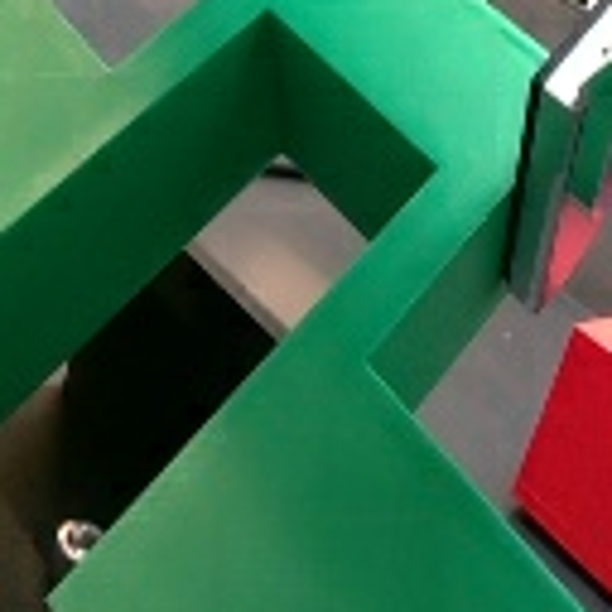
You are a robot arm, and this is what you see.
the spot at pixel column 84, row 479 z-depth (cm): 16.6
depth to the spot at pixel column 518, row 108 (cm): 12.6
the spot at pixel column 546, row 248 camera distance (cm): 12.0
range to the spot at pixel column 556, row 151 (cm): 10.6
nearest pick (the spot at pixel column 156, row 325, the spot at pixel column 137, row 36): spot at pixel column 156, row 325
